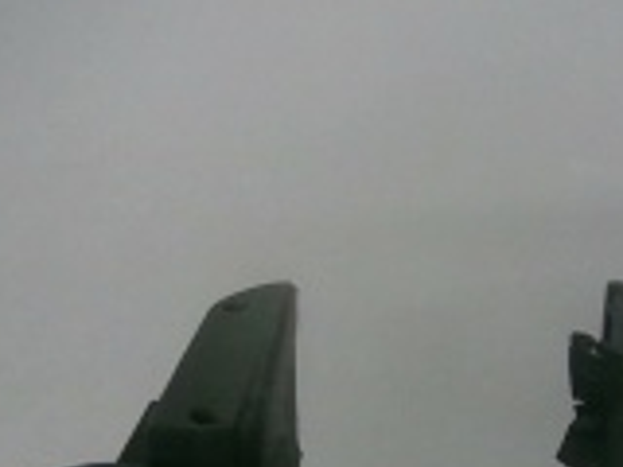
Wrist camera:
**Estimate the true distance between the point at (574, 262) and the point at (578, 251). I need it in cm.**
0.3 cm.

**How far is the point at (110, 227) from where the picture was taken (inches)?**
8.7 in.

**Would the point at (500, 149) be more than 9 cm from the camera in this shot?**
Yes.

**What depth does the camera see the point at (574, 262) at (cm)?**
16.5 cm.

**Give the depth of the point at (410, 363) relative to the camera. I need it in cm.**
16.4 cm.

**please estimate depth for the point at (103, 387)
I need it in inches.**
7.4 in.

